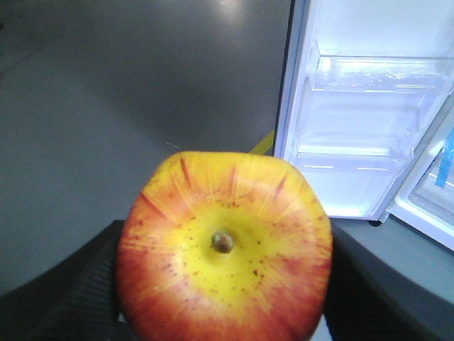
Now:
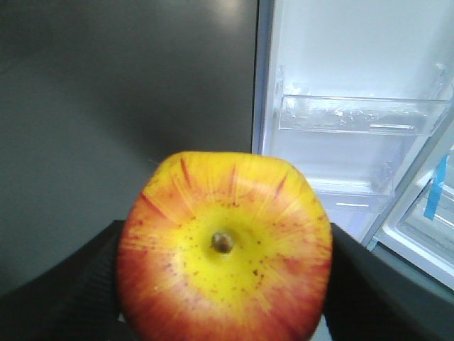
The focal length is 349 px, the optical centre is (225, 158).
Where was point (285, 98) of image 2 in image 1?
[321, 58]
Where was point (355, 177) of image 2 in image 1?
[374, 143]
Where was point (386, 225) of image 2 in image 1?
[398, 197]
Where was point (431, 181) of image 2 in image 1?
[443, 150]
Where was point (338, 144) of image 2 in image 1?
[361, 110]
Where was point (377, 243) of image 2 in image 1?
[389, 215]
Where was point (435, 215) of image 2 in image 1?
[447, 183]
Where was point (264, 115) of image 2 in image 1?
[296, 80]
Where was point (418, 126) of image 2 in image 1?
[438, 86]
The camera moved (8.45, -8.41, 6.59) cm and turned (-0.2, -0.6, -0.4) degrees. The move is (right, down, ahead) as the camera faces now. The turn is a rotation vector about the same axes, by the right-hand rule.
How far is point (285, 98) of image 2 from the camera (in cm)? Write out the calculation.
In image 1: (321, 58)
Lens distortion: small
With the camera's turn undone = (321, 58) rotated by (0.2, 0.6, 0.4) degrees = (326, 57)
Disparity in x = 326 - 285 = 41 px
Pixels from centre = 326 - 225 = 101 px
Depth = (focal length * move right - pixels from centre * move ahead) / disparity = (349 * 8.45 - 101 * 6.59) / 41 = (2949.05 - 665.59) / 41 = 2283.46 / 41 = 55.7 cm
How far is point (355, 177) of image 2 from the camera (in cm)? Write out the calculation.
In image 1: (374, 143)
Lens distortion: small
With the camera's turn undone = (374, 143) rotated by (0.2, 0.6, 0.4) degrees = (378, 143)
Disparity in y = 143 - 177 = -34 px
Pixels from centre = 143 - 158 = -15 px
Depth = (focal length * move down - pixels from centre * move ahead) / disparity = (349 * (-8.41) - (-15) * 6.59) / (-34) = (-2935.09 - (-98.85)) / (-34) = -2836.24 / (-34) = 83.4 cm
